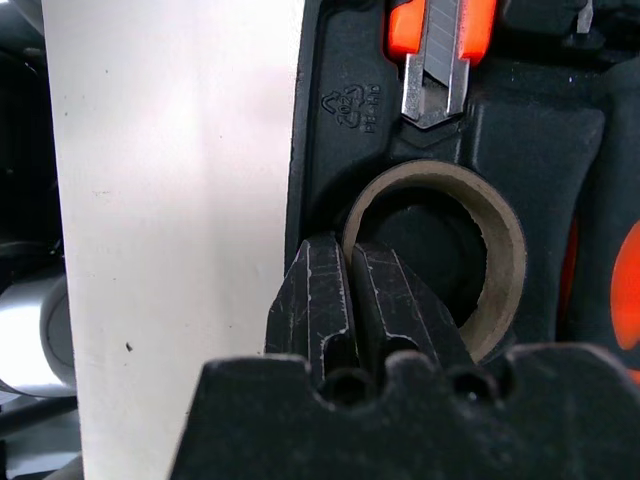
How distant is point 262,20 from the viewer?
122 millimetres

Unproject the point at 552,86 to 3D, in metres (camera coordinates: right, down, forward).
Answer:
(0.064, -0.041, 0.108)

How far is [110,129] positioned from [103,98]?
1.0cm

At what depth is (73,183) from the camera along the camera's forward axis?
0.405ft

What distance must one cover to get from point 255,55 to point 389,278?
0.082 m

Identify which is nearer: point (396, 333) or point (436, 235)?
point (396, 333)

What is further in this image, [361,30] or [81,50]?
[81,50]

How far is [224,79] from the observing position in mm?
122

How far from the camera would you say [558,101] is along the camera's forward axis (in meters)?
0.106

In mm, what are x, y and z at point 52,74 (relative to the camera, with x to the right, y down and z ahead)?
(-84, -52, 124)

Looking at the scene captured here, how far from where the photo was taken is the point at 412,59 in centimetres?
10.1

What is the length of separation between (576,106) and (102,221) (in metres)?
0.140

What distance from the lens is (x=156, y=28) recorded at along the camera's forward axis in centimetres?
12.4

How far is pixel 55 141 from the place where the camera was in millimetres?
124

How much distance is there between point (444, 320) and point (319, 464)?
0.112 feet

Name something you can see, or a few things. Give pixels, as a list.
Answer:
- cardboard tape-roll ring (444,256)

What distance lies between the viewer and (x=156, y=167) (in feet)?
0.403

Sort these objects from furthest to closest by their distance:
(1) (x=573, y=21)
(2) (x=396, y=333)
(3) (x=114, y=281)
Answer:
(3) (x=114, y=281) > (1) (x=573, y=21) > (2) (x=396, y=333)
